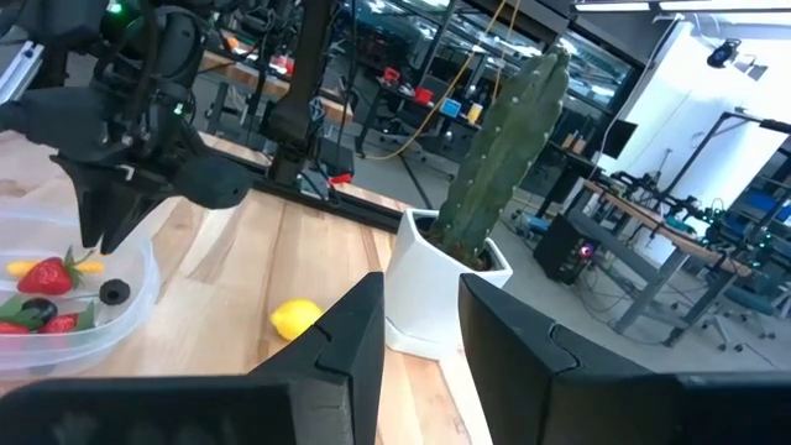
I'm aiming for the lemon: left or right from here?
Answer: left
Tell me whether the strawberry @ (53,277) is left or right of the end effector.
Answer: left
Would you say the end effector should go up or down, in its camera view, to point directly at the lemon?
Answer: down
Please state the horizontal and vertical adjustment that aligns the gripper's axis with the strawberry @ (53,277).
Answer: left by 11.3 inches and down by 4.0 inches
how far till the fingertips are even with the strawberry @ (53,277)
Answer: about 7.5 inches
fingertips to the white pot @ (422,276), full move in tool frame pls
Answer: right by 0.8 inches, down by 6.2 inches and forward by 11.7 inches
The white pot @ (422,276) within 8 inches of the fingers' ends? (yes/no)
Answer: no
